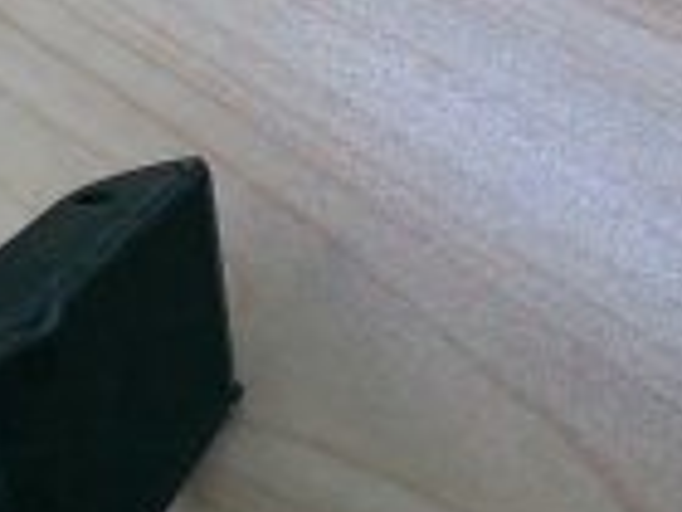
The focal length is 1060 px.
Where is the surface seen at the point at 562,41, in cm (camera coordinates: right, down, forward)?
(2.5, -2.4, 11.7)

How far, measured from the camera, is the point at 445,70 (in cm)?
11.9

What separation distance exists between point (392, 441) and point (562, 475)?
0.017 m

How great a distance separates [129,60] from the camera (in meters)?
0.127

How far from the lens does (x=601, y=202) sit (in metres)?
0.109

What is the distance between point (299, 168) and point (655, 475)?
0.162ft

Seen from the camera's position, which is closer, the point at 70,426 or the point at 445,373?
the point at 70,426

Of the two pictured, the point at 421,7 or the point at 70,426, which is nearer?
the point at 70,426

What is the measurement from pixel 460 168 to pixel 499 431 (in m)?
0.029

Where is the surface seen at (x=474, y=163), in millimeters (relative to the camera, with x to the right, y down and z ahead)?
(15, -10, 113)

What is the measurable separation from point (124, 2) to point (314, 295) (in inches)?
1.75

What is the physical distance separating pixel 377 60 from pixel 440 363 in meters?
0.036

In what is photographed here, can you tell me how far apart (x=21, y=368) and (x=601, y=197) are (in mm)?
62

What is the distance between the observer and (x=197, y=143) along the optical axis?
121mm

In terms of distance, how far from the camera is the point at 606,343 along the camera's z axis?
103mm

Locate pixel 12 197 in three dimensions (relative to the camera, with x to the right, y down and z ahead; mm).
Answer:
(-34, -6, 123)

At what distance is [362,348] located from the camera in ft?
0.355

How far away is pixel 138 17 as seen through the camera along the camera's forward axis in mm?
129

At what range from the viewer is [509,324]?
0.348 ft

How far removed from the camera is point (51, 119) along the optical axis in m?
0.126
